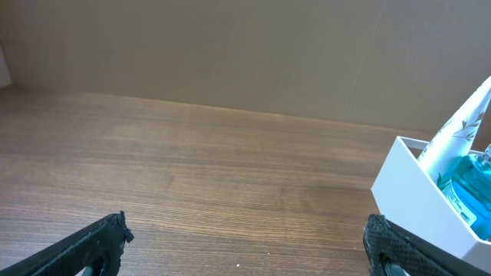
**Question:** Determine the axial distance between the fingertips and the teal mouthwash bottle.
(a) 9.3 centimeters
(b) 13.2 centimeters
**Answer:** (b) 13.2 centimeters

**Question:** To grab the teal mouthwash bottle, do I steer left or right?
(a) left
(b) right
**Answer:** (b) right

